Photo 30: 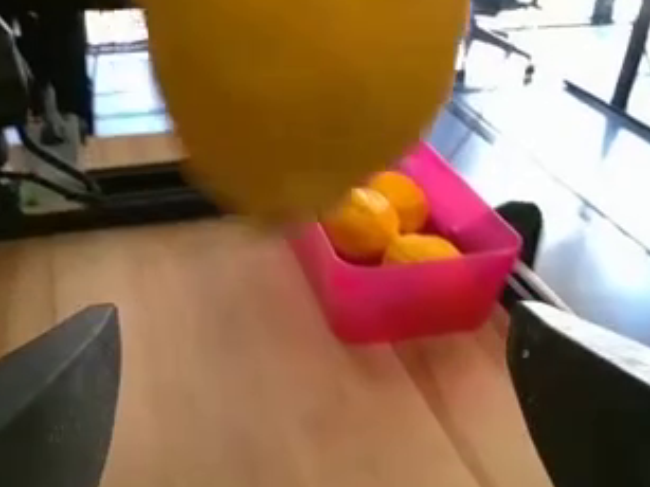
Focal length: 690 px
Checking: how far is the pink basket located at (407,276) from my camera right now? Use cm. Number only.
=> 42.6
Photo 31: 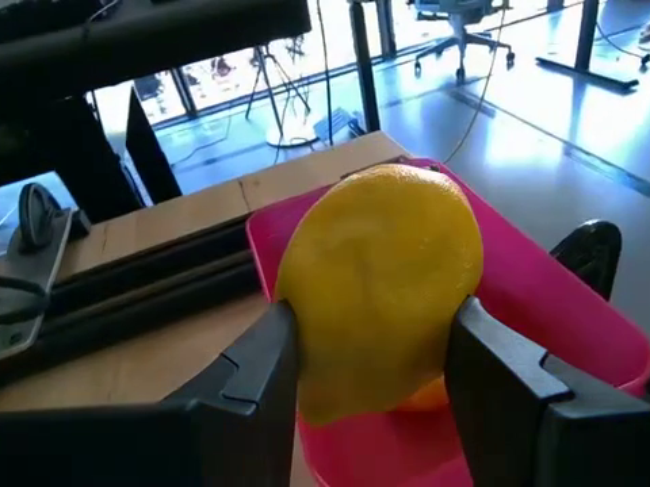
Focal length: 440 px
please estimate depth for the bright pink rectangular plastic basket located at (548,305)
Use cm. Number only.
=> 19.4
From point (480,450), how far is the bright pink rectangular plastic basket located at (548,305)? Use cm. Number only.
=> 13.6
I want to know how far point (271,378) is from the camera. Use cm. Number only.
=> 6.7
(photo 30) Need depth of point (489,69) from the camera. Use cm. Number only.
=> 365.0
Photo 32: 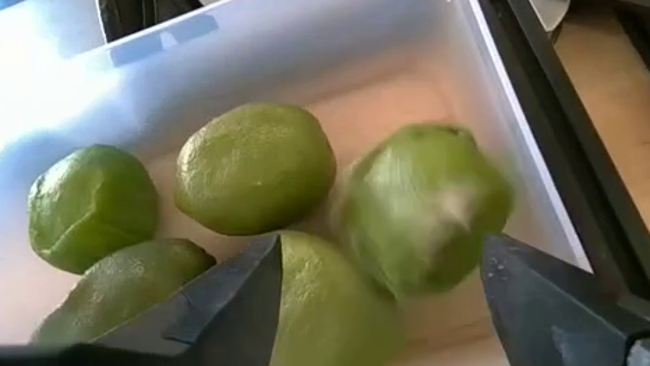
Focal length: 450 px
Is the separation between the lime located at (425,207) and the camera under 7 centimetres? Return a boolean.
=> False
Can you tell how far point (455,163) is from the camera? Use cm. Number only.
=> 12.5
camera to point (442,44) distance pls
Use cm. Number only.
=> 16.4
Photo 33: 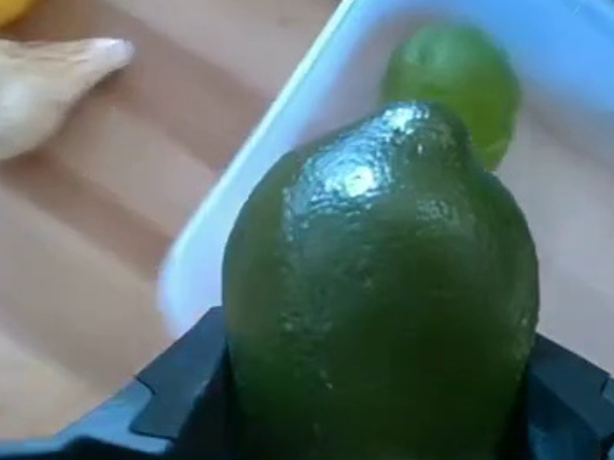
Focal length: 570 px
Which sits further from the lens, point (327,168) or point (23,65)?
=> point (23,65)
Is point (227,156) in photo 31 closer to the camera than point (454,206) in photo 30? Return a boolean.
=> False
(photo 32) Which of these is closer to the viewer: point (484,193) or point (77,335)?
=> point (484,193)
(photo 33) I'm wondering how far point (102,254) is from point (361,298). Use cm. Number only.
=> 14.4
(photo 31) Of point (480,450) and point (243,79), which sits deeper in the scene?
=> point (243,79)
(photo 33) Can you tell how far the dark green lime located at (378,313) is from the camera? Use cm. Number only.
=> 7.6
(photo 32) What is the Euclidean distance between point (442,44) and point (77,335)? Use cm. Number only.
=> 15.7
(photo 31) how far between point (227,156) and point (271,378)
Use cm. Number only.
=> 257.3
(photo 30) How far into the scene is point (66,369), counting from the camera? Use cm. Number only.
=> 7.9
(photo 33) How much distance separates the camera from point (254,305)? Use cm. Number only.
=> 8.2
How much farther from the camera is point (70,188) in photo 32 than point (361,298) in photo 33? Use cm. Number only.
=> 9.9
